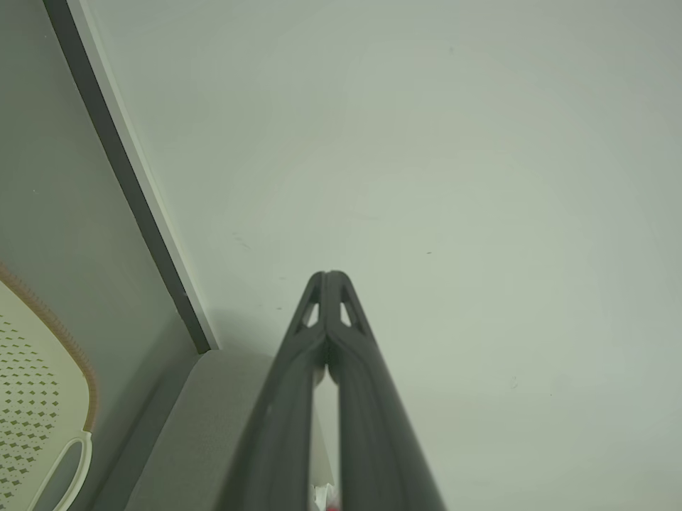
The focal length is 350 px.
From where this photo was taken, how far away is point (666, 491), in centimeters?
86.4
What is the Euclidean distance between point (652, 372) and point (250, 28), in centimeters?
107.5
Depth of point (558, 436) from the viewer, in centimeters?
89.5
Which is more close to camera, point (177, 306) or point (207, 156)?
point (207, 156)
Does point (652, 372) sit beyond the 200 centimeters mark from the camera? Answer yes or no.
no
